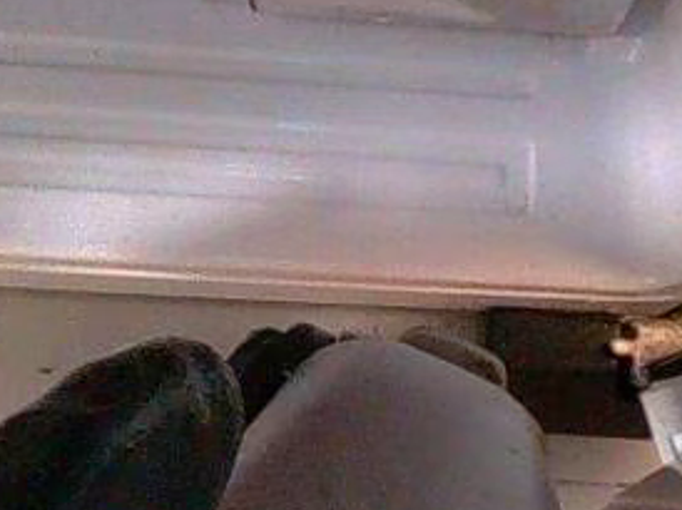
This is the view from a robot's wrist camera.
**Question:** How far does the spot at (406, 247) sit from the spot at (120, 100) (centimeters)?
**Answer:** Somewhere around 11.8 cm.

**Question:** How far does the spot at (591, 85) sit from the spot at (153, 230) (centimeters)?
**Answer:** Somewhere around 17.8 cm.

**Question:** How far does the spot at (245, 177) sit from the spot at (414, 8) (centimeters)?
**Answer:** Somewhere around 8.9 cm.

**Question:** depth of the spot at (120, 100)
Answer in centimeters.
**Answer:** Roughly 38.7 cm from the viewpoint.

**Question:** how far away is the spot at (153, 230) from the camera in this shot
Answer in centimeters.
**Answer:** Maybe 38.1 cm.

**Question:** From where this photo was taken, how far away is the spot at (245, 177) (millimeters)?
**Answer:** Roughly 381 mm.

